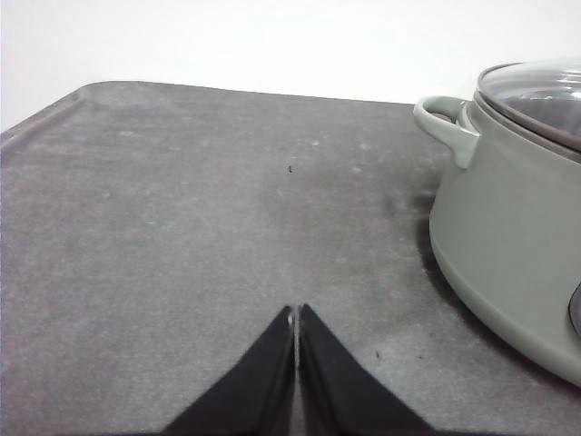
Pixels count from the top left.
How much further from the camera does point (x=561, y=14) appear to be than the lidded sage-green round steamer at (x=508, y=236)? Answer in a sentence.

Point (x=561, y=14) is farther from the camera than the lidded sage-green round steamer at (x=508, y=236) by 0.409 meters.

How much further from the camera does point (x=19, y=80) appear to be than point (x=505, y=336)? Answer in a sentence.

Point (x=19, y=80) is farther from the camera than point (x=505, y=336) by 0.454 meters.

How much further from the camera does point (x=310, y=84) appear to be than point (x=466, y=371)? Answer in a sentence.

Point (x=310, y=84) is farther from the camera than point (x=466, y=371) by 0.454 meters.

depth from camera for point (x=282, y=121)
Answer in a sentence.

The distance between the lens and point (x=282, y=121) is 0.608 meters.

What's the camera depth reading for point (x=290, y=95)? Answer in a sentence.

Point (x=290, y=95) sits 0.720 meters from the camera.

Measure point (x=466, y=371) to the lidded sage-green round steamer at (x=508, y=236), straight line. Answer in a sentence.

The distance of point (x=466, y=371) from the lidded sage-green round steamer at (x=508, y=236) is about 0.088 meters.

